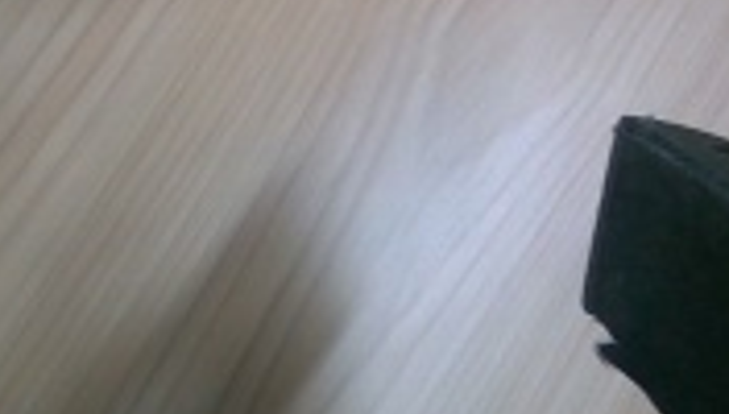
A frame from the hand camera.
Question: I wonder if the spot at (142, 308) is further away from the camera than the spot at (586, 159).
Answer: no

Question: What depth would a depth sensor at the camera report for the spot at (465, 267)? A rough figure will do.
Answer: 15 cm

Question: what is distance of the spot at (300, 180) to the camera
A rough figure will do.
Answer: 15 cm

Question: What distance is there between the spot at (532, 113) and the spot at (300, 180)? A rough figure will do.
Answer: 4 cm

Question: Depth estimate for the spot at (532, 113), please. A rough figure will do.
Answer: 16 cm

